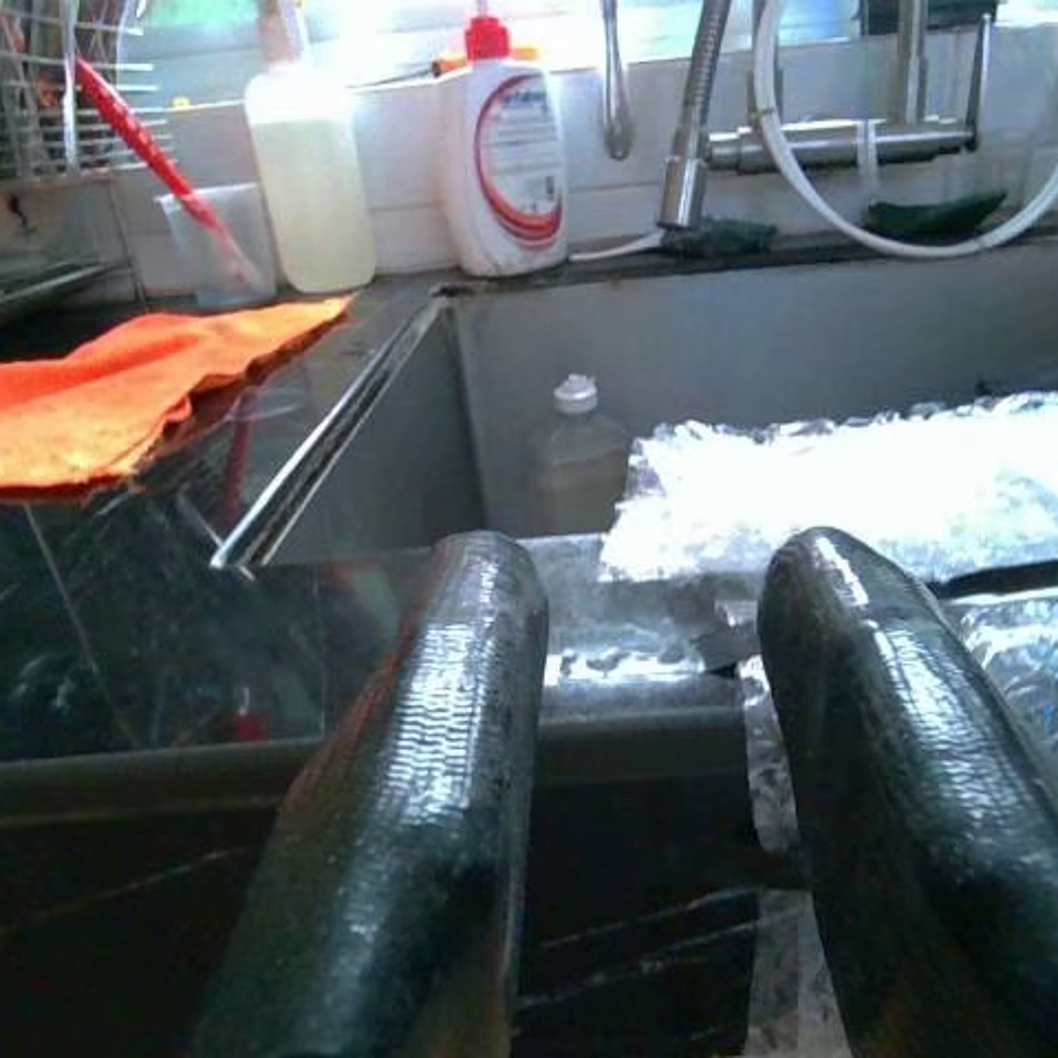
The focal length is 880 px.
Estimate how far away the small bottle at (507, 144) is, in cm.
59.9
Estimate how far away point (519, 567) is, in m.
0.094
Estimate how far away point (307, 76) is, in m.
0.582
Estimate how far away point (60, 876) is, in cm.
17.7
